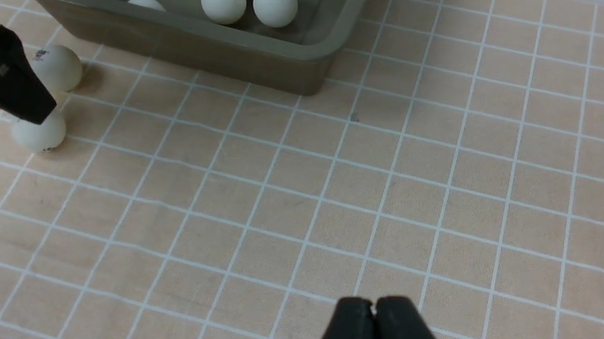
**i need the depth for the spot at pixel (19, 79)
Use millimetres.**
450 mm

**Please report the distance between the lens and the spot at pixel (0, 185). Use millimetres.**
530 mm

**Tell me how far into the scene the spot at pixel (51, 77) sits, measured from the camera. Use millimetres.**
548 mm

**I want to know how far the spot at pixel (178, 254) is from the camera. Use millimetres.**
488 mm

**Q: distance between the spot at pixel (385, 245) and the spot at pixel (51, 77) (millimetres)?**
308 mm

